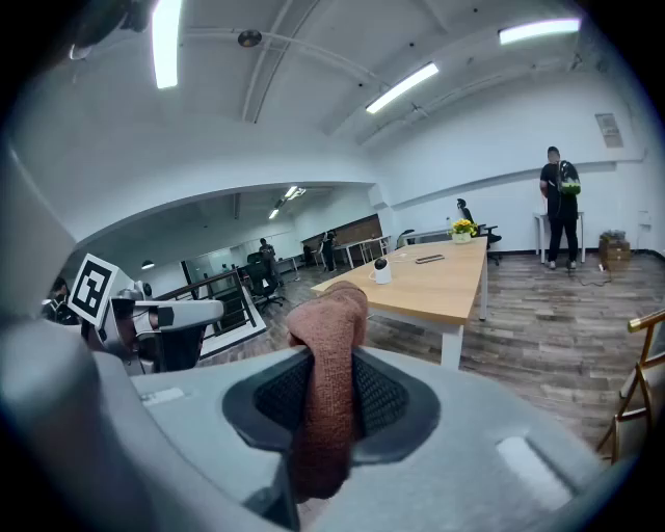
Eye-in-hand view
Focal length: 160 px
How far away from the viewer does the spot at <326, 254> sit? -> 5.00m.
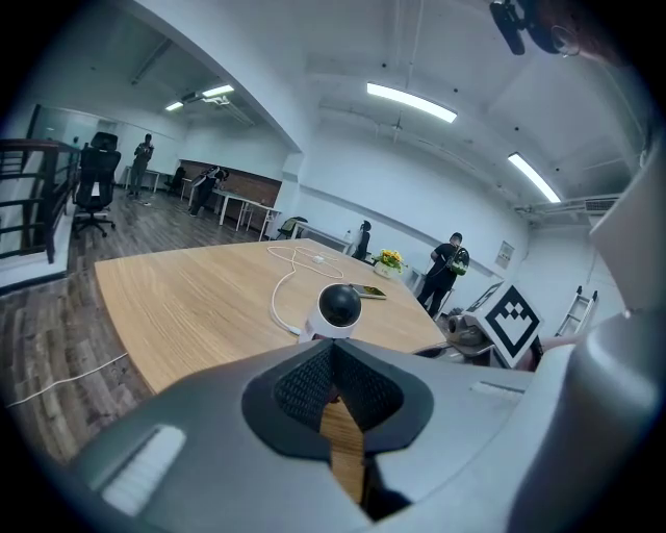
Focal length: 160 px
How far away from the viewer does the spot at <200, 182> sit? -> 2.77m.
